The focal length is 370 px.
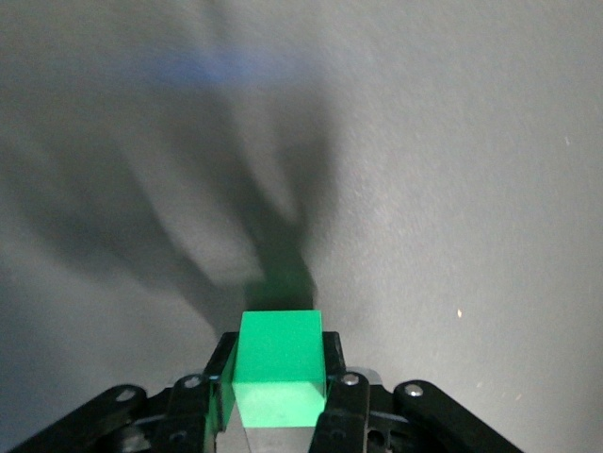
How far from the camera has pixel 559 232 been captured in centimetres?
16.8

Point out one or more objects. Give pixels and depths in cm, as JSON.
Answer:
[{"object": "green cube", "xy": [278, 360], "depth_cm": 13.6}]

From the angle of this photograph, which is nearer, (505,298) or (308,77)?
(308,77)

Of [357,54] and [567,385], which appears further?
[567,385]

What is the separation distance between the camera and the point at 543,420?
262 mm

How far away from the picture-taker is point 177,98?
0.12 meters

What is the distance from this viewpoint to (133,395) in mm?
109

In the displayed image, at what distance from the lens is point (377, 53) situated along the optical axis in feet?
0.39

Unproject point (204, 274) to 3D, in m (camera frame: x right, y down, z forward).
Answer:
(-0.043, 0.019, 0.158)

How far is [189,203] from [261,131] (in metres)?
0.04

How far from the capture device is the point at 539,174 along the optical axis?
5.91 inches

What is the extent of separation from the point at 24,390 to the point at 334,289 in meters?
0.17

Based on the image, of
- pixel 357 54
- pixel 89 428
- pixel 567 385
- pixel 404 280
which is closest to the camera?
pixel 89 428

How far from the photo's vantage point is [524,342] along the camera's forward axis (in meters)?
0.21

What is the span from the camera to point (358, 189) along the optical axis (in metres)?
0.14

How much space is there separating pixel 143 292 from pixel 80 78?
8.8 cm

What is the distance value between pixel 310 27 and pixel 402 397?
0.12 meters

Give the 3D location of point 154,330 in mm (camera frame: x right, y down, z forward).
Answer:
(-72, 48, 173)
